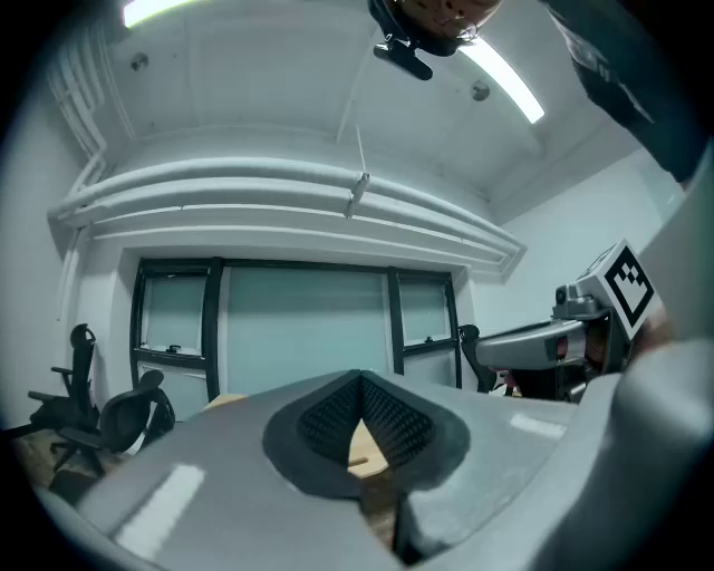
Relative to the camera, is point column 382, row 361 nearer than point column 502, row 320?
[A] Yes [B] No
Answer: A
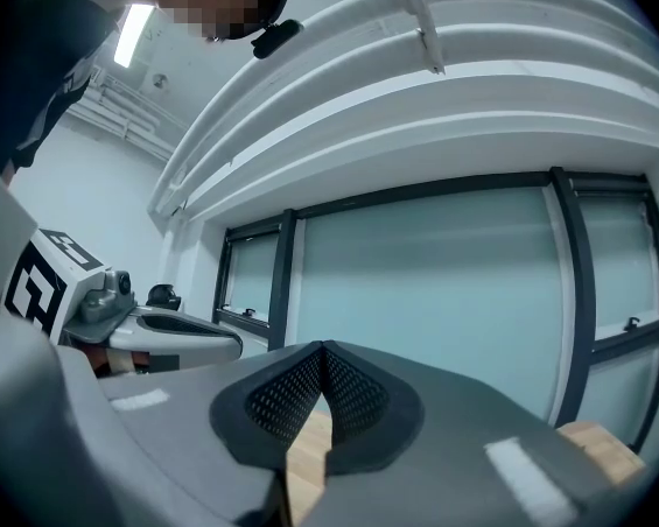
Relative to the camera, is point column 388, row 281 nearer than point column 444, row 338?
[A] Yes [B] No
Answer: B
